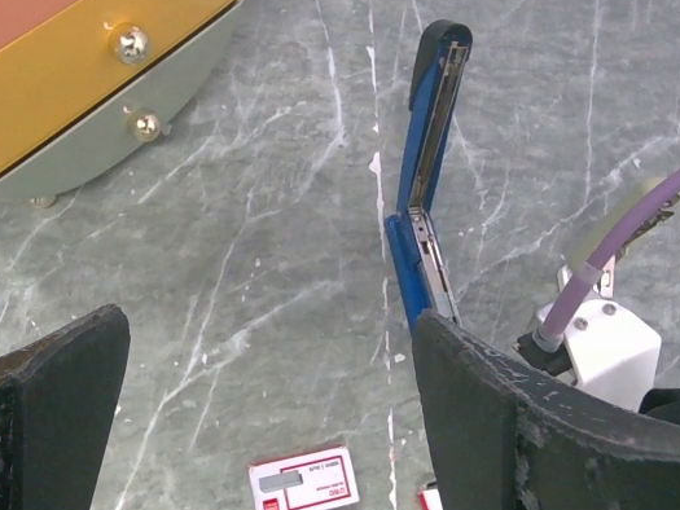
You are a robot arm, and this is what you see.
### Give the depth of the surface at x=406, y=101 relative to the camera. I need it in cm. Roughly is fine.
Depth: 51 cm.

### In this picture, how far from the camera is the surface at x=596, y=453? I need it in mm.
Its depth is about 63 mm.

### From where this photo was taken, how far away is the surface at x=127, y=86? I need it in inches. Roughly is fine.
Somewhere near 13 in.

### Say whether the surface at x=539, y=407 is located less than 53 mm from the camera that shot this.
No.

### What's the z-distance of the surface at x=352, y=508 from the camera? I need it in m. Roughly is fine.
Estimated at 0.38 m.

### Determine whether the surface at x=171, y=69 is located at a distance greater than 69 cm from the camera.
No.

